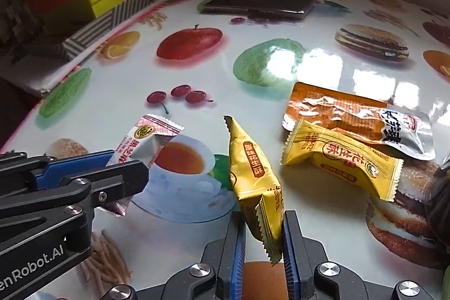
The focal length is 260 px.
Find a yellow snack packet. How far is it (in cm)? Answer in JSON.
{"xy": [257, 188], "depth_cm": 10.8}
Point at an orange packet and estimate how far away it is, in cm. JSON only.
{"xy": [370, 121], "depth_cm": 18.8}
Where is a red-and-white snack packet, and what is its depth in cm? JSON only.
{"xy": [151, 133], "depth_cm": 14.6}
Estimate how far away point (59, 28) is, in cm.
39.8
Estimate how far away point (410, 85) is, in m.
0.225
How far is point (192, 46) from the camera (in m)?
0.290
